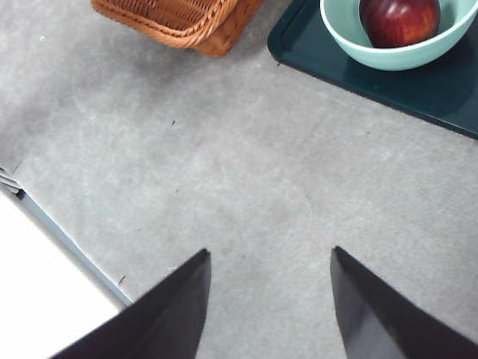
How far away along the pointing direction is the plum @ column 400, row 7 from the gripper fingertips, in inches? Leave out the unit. 8.1
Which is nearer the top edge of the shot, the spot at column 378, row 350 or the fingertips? the fingertips
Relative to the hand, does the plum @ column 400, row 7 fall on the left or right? right
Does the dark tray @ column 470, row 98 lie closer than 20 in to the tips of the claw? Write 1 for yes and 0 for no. 1
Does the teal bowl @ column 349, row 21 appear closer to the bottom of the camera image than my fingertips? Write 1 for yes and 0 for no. 0
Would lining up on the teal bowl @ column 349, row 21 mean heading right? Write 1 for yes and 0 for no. 1
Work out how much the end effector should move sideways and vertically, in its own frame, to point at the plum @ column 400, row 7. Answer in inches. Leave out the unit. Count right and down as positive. 3.7, -3.0
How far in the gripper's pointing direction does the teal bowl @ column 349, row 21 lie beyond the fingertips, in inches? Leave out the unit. 10.0
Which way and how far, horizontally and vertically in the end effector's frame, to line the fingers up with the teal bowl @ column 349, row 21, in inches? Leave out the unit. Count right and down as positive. 2.7, -2.6
